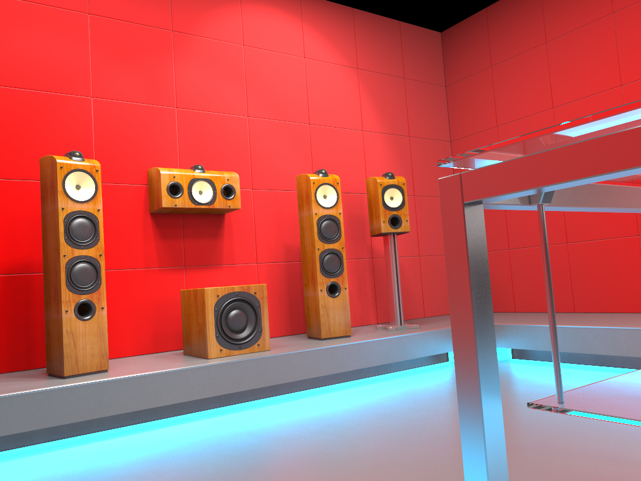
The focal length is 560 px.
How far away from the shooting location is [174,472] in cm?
185

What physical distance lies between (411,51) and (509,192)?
15.3 feet

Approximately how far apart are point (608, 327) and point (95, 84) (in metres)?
3.17

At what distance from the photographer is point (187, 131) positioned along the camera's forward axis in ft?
11.5

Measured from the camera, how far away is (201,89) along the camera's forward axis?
11.8ft

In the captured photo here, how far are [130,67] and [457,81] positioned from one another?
2792 millimetres

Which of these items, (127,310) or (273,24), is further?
(273,24)

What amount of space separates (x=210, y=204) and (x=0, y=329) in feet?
4.18

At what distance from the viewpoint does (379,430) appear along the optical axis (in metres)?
2.18

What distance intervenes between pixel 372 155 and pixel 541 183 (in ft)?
13.3

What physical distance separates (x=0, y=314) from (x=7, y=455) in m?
0.87

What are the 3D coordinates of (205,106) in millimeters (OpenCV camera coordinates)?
(-749, -870, 3598)

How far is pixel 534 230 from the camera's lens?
13.9 feet

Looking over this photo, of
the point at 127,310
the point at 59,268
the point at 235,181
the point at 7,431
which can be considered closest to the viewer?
the point at 7,431

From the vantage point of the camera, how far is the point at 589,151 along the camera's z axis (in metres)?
0.35

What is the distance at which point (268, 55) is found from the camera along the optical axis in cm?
391

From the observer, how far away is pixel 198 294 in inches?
114

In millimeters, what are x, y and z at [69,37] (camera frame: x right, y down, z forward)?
(-1433, -1154, 3164)

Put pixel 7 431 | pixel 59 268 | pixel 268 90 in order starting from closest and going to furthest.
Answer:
pixel 7 431
pixel 59 268
pixel 268 90

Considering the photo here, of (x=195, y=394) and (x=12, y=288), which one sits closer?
(x=195, y=394)

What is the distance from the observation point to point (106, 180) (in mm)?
3199

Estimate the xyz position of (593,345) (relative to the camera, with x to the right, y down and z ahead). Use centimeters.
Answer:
(149, 57, 304)

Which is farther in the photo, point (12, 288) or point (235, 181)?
point (235, 181)
